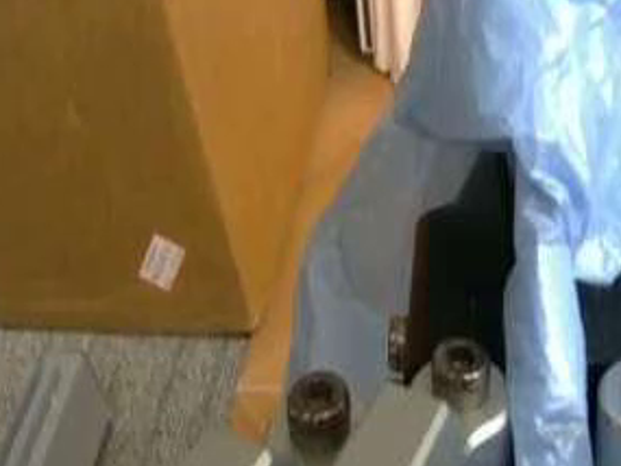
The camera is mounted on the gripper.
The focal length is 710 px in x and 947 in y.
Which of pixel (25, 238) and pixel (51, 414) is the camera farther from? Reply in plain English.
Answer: I'd go with pixel (25, 238).
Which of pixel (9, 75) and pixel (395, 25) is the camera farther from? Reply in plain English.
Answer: I'd go with pixel (395, 25).
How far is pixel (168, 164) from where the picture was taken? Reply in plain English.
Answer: Roughly 58.4cm from the viewpoint.
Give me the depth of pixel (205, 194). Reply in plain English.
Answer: Pixel (205, 194) sits about 59.4cm away.
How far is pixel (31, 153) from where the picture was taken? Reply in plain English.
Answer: Estimated at 60.5cm.
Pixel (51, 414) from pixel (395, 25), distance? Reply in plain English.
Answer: ~46.6cm
